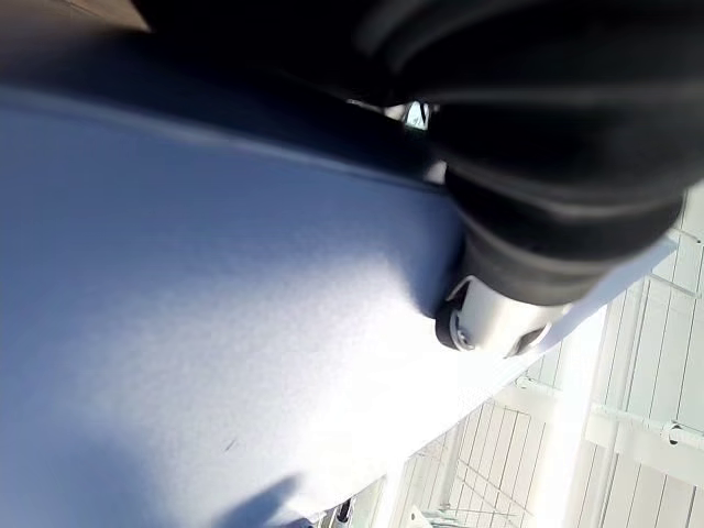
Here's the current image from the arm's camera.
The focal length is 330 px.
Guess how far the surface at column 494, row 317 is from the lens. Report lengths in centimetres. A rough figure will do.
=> roughly 8 centimetres
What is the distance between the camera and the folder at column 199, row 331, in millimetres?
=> roughly 81 millimetres
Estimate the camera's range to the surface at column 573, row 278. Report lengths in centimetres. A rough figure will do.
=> roughly 6 centimetres
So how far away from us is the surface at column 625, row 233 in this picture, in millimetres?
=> roughly 53 millimetres
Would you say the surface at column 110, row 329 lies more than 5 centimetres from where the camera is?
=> yes
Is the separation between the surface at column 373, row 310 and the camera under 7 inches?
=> yes
